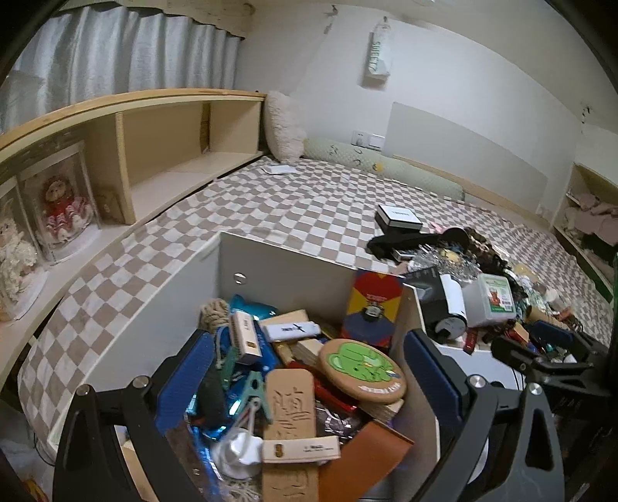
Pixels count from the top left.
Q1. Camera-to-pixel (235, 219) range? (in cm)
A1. The depth is 53.6 cm.

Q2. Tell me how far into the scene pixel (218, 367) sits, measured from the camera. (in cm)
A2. Somewhere near 19.0 cm.

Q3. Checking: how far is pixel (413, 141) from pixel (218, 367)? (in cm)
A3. About 131.1 cm apart.

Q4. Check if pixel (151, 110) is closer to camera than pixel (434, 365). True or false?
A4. False

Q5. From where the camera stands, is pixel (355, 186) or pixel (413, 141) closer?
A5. Pixel (355, 186) is nearer.

